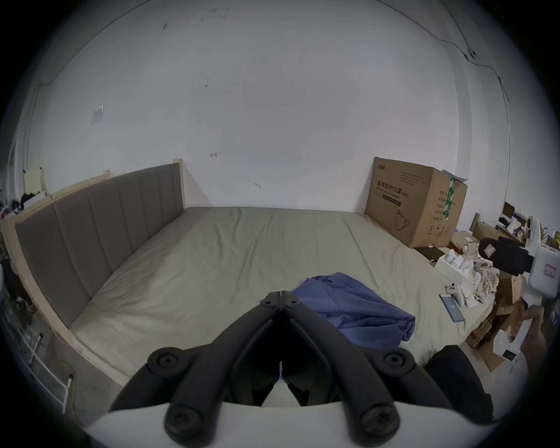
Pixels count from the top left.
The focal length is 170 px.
Prompt: Camera-wise, the point at (303, 180) or the point at (281, 283), which is closer? Reply in plain English.
Response: Of the point at (281, 283) and the point at (303, 180), the one nearer the lens is the point at (281, 283).

Prompt: From where this photo was taken, how far away is the point at (191, 150)? Reply in plain English.
Response: The point at (191, 150) lies at roughly 1026 mm from the camera.

Prompt: The point at (368, 264) — depth? Reply in plain English.
Response: Relative to the camera, the point at (368, 264) sits at a depth of 639 mm.

Prompt: Say whether the point at (404, 128) is located less than 2000 mm from the camera that shot this. Reply YES or NO.
Response: YES

Prompt: Which is the far one, the point at (246, 181) or the point at (139, 277)? Reply in plain English.
Response: Comparing the point at (139, 277) and the point at (246, 181), the more distant object is the point at (246, 181).

